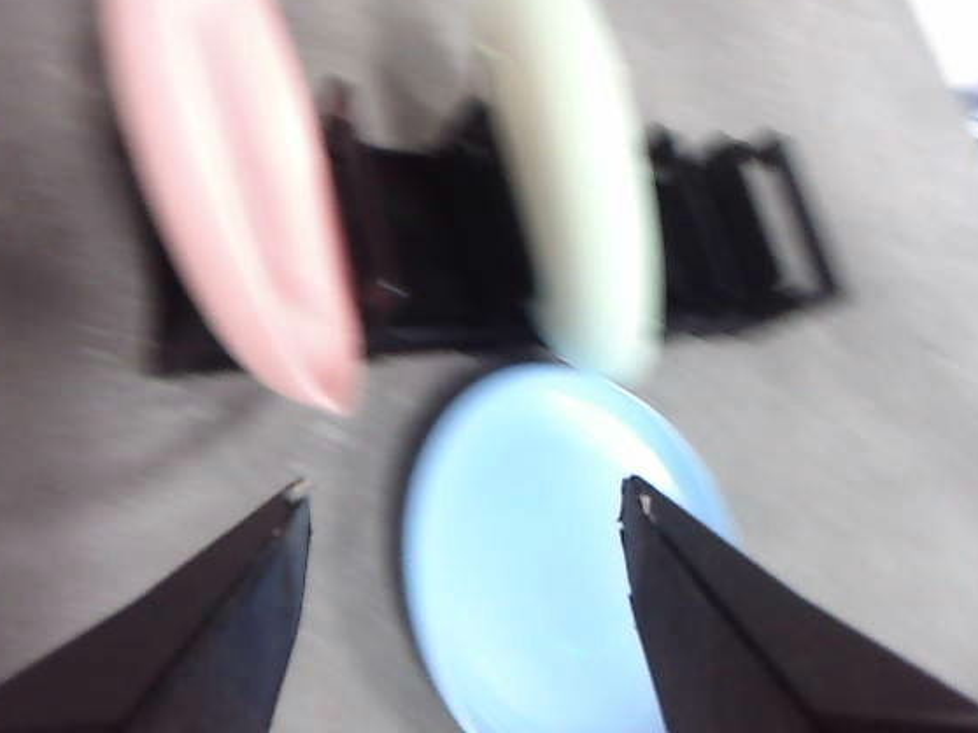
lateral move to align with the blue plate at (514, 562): 22 mm to the right
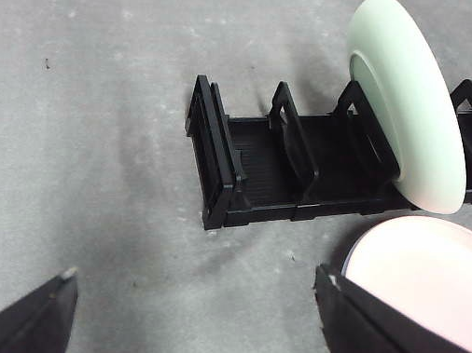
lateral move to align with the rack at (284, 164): 88 mm to the right
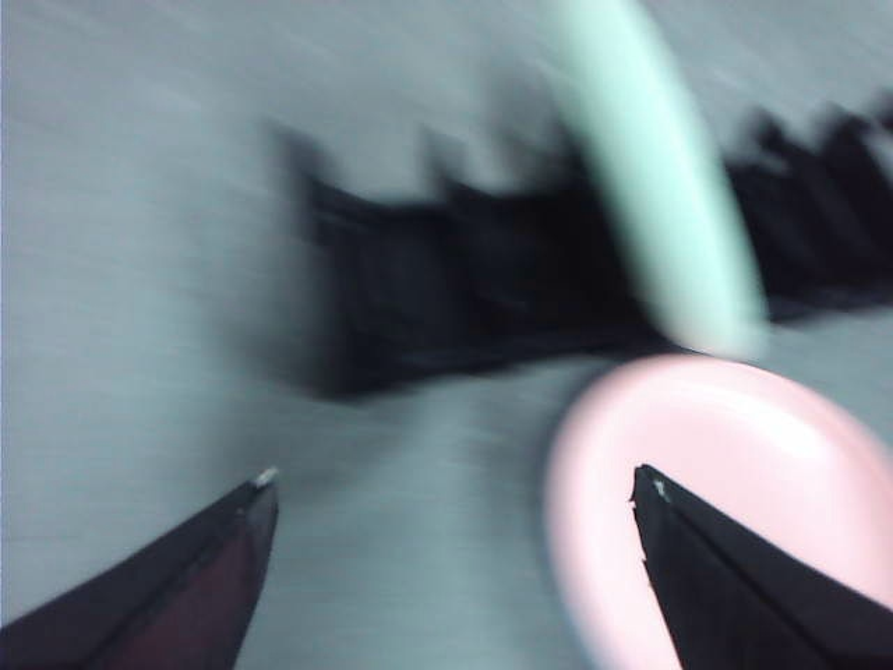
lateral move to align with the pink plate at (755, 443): 174 mm to the right
